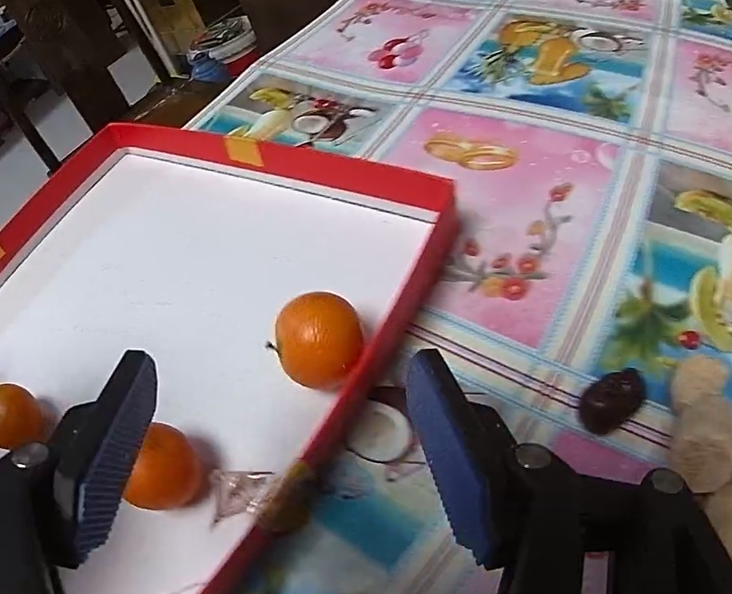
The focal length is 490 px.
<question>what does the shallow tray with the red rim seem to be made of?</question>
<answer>cardboard or stiff paper</answer>
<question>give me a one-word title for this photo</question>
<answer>oranges</answer>
<question>the point at 332,44 further than 24 cm from cam</question>
<answer>Yes</answer>
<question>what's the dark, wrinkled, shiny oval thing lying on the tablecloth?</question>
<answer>it looks like a dried date.</answer>
